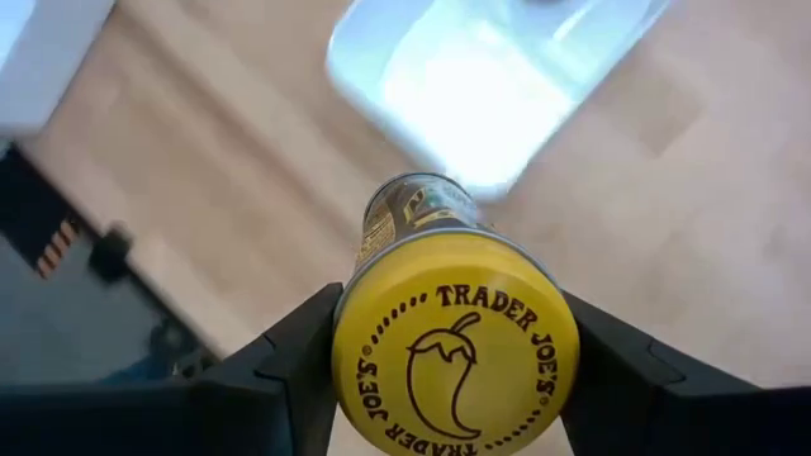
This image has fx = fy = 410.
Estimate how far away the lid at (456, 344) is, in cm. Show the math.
True size: about 4.5 cm
Endpoints: (333, 344), (578, 344)
Size in the image = 578 - 333 = 245 px
Depth = focal length * true size / size in the image = 410 * 4.5 / 245 = 7.5 cm
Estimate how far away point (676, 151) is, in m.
0.280
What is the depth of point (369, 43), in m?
0.270
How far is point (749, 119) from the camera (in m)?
0.269
